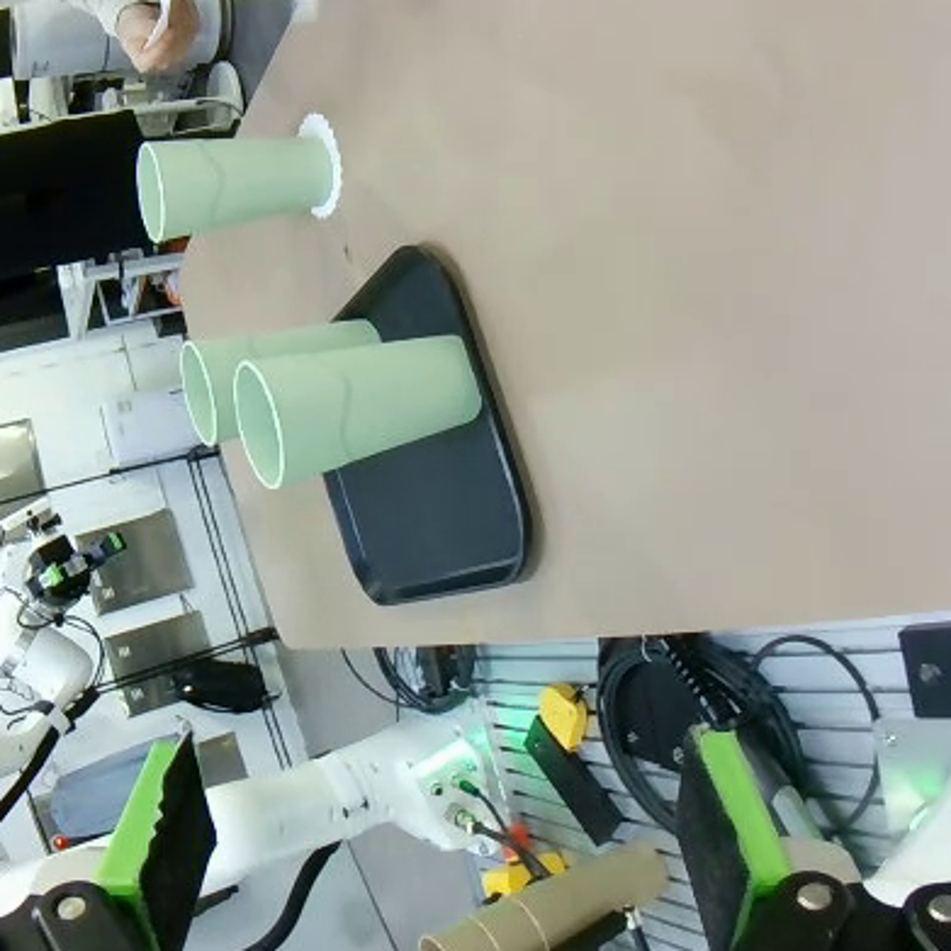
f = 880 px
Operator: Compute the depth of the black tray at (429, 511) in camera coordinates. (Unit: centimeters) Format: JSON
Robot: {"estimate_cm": 73.8}
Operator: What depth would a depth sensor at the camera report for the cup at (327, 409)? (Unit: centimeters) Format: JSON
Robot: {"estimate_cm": 55.0}
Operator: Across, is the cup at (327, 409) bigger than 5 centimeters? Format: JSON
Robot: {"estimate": true}
